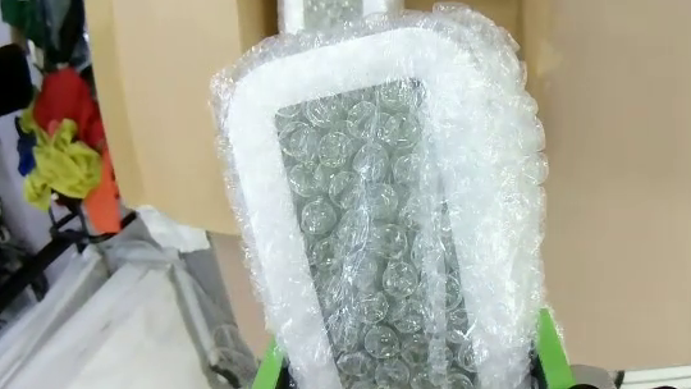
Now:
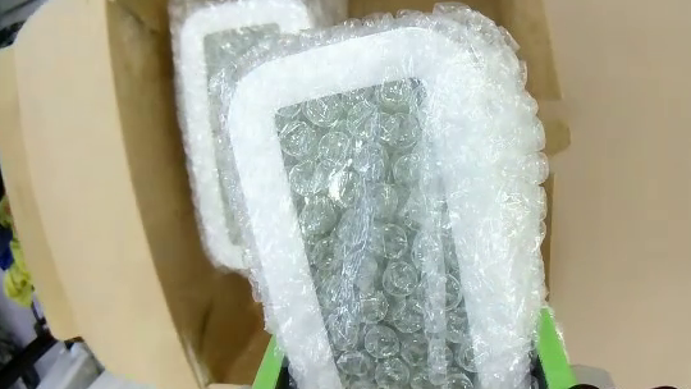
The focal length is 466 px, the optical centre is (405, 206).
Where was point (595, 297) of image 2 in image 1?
[575, 189]
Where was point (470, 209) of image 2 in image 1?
moved
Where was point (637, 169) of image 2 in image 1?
[614, 94]
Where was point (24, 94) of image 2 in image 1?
out of view
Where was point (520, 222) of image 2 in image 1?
moved
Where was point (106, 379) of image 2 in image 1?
[117, 281]
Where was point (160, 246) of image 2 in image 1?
hidden
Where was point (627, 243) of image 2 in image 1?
[603, 150]
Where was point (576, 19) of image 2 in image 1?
out of view
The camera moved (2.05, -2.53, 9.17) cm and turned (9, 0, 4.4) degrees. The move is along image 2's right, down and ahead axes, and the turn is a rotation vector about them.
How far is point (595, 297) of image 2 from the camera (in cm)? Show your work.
In image 1: (575, 189)
Lens distortion: too large to triangulate
Estimated depth ≈ 28.4 cm
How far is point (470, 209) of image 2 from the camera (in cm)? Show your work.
In image 1: it moved, so can't triangulate
Estimated depth ≈ 11.4 cm
